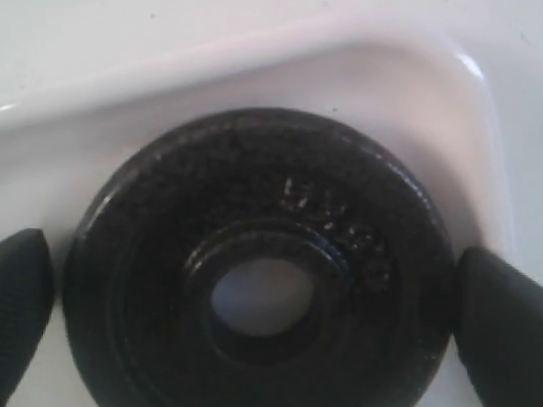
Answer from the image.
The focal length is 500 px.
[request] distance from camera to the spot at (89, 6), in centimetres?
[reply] 11.6 cm.
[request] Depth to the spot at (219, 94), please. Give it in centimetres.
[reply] 11.7 cm.
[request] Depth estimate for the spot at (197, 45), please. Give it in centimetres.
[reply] 11.5 cm.
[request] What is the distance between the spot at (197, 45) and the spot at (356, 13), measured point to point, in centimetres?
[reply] 3.9 cm.
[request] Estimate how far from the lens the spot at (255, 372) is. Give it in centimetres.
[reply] 11.9 cm.
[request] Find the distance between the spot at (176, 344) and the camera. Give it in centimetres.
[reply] 11.7 cm.
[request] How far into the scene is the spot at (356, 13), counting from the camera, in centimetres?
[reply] 12.0 cm.
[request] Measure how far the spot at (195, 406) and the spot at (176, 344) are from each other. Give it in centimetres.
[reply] 1.5 cm.
